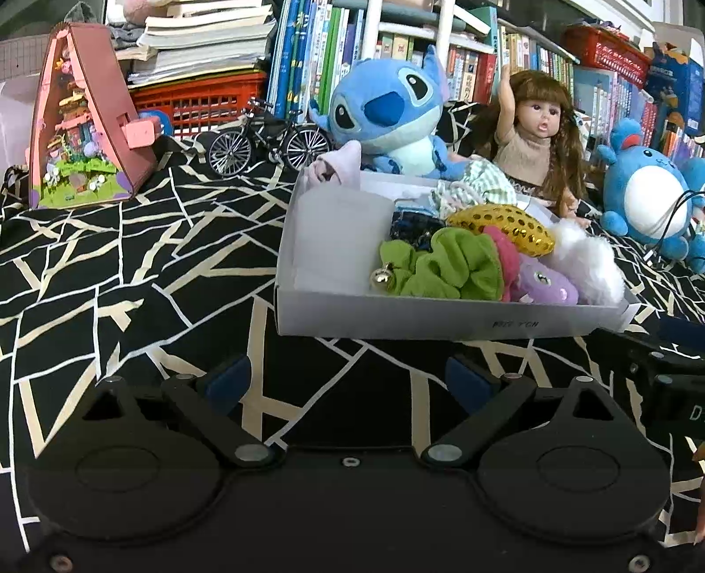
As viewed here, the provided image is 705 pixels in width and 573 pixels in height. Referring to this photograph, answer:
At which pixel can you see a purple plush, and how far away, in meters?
[546, 284], 0.205 meters

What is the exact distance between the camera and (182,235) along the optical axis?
262 millimetres

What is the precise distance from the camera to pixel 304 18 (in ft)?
1.149

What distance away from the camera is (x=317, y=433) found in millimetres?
139

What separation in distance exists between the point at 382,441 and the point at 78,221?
0.371 m

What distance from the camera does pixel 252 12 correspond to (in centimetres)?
32.1

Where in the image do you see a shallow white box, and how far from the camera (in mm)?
(440, 315), 181 mm

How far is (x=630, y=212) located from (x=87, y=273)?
0.732m

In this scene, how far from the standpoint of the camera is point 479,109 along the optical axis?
0.445 meters

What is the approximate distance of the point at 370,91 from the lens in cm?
33.0

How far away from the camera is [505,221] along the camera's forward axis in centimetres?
22.7

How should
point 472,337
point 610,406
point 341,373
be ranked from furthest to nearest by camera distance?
point 472,337 > point 341,373 > point 610,406

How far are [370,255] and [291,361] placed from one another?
87 millimetres

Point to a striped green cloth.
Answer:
(480, 183)

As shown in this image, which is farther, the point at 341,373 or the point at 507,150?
the point at 507,150

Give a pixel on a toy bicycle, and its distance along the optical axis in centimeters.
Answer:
(269, 139), 41.5 centimeters

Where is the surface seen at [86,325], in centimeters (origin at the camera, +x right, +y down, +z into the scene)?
(-17.3, 3.1, 16.2)

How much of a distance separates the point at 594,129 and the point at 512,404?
69.3 centimetres

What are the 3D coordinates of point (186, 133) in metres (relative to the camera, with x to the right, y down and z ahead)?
(-0.242, -0.214, 0.410)

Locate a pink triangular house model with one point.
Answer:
(84, 128)

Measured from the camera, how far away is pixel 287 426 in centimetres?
14.0

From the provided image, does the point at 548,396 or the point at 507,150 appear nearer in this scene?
the point at 548,396

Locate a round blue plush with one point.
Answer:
(652, 194)
